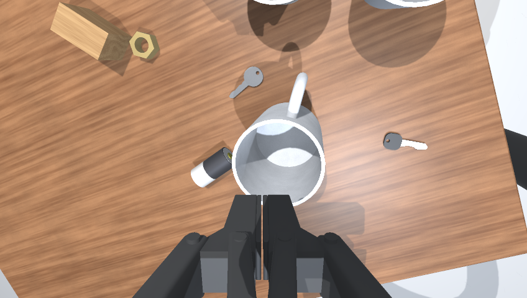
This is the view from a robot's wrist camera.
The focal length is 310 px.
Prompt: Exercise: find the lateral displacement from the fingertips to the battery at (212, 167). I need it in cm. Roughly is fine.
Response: 6cm left.

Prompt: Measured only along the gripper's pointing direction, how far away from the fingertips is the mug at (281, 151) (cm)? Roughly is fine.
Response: About 22cm.

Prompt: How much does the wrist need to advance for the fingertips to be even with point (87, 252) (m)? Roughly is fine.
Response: About 0.26m.

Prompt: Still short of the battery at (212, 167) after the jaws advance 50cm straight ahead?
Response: No.

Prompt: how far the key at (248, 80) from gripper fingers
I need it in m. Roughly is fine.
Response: About 0.23m.

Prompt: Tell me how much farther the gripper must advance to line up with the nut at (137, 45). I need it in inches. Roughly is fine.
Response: About 10in.

